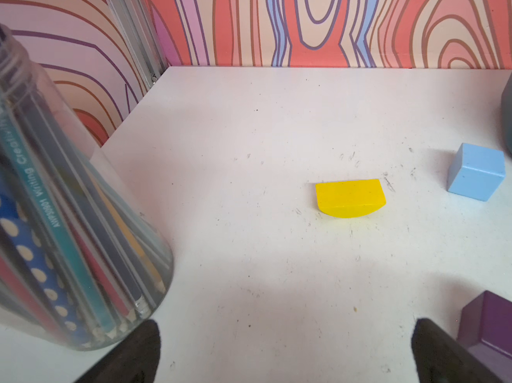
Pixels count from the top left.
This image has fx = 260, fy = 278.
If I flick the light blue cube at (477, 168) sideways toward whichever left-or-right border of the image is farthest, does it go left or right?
left
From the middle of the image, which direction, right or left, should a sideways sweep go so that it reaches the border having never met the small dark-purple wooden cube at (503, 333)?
left
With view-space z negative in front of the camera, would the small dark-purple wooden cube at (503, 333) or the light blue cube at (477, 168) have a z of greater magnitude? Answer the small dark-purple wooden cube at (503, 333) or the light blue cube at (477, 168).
the light blue cube
